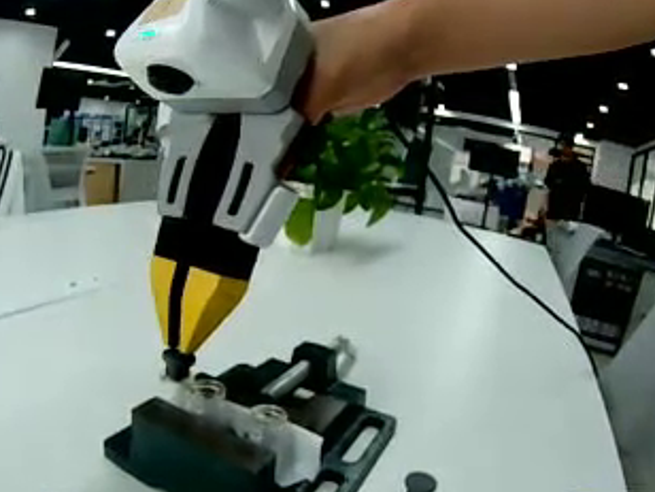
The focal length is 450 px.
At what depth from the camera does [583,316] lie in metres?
2.66

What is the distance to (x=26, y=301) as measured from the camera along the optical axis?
457 mm

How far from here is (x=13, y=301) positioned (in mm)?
449

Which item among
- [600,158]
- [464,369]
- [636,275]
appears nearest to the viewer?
[464,369]

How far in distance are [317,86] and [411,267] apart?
72.2 centimetres

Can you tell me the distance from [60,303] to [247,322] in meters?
0.24

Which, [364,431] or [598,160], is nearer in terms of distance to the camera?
[364,431]

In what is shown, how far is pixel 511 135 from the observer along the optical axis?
5755mm

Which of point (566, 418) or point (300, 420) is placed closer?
point (300, 420)

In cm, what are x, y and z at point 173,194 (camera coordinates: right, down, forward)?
(-7.9, -2.8, 22.2)

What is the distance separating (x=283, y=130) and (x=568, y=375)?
1.536 ft

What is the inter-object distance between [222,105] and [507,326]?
570 mm

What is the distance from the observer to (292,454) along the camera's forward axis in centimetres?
21.0

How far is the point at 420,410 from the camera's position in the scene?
0.37m

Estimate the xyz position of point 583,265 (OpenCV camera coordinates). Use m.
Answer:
(1.702, 0.066, 2.653)

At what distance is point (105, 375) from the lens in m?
0.34

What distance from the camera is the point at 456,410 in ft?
1.25

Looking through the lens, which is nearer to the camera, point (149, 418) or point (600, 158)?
point (149, 418)

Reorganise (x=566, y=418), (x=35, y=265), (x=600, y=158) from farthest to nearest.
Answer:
(x=600, y=158) → (x=35, y=265) → (x=566, y=418)

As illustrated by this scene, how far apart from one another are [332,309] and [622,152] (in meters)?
6.75

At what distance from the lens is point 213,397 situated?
0.23m

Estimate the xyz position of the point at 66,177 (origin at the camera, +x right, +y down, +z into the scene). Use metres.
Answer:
(-1.763, -0.530, 2.706)

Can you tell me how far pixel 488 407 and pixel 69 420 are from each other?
365mm
